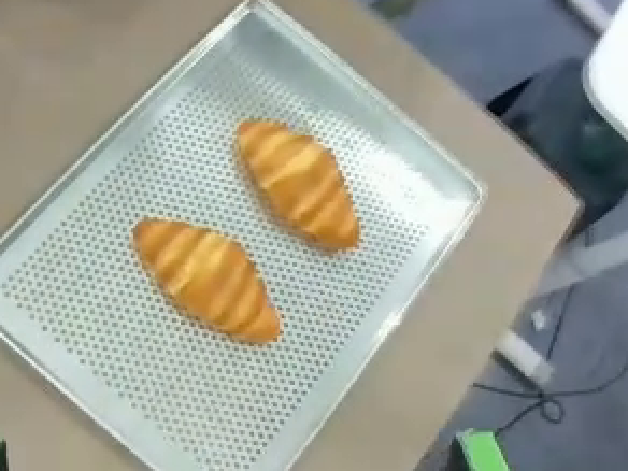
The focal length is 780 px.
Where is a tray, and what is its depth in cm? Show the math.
Position in the image: (254, 409)
Edges: (102, 138), (364, 368)
Span in the image = √((364 - 102)² + (368 - 138)²) = 349 px
Real span ≈ 30.8 cm
Depth = focal length × real span / span in the image = 780 × 30.8 / 349 = 68.8 cm
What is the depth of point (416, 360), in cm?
69.1
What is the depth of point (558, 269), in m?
1.318
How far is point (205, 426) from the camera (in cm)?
63.4
